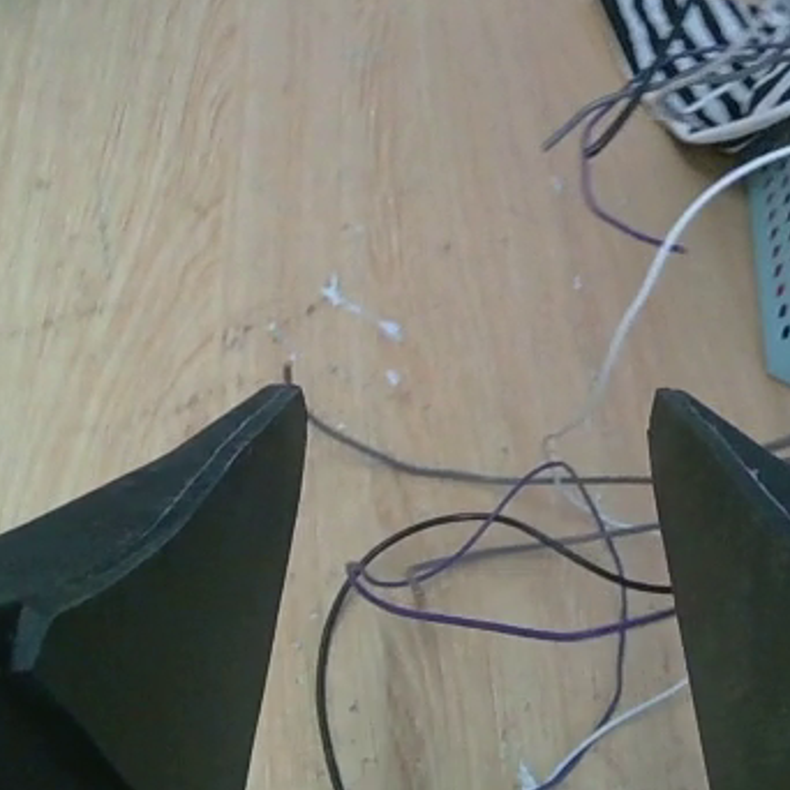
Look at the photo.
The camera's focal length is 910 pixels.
Input: How far do I need to slide sideways to line up with the black-and-white striped cloth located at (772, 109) (cm)? Reply in plain English.
Output: The left-right offset of the black-and-white striped cloth with respect to the end effector is 15.5 centimetres right.
Input: What's the remaining forward stroke to the black-and-white striped cloth (cm)? Reply in plain English.
Output: To be level with the black-and-white striped cloth, the gripper must still advance 32.5 centimetres.
